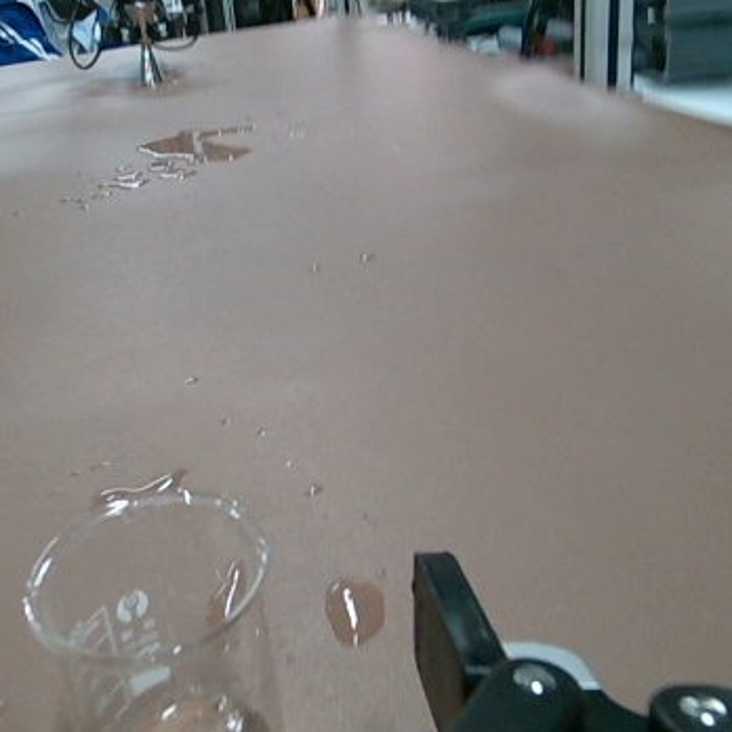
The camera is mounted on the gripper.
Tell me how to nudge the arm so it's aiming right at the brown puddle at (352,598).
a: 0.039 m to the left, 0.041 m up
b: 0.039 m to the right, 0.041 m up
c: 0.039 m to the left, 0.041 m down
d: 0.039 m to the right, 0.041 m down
d

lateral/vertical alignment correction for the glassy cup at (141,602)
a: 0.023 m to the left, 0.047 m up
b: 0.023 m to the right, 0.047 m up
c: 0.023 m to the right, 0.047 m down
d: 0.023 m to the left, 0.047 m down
d

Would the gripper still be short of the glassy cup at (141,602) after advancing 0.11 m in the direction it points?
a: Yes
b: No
b

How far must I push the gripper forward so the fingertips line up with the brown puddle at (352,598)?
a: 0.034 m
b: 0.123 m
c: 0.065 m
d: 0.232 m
c

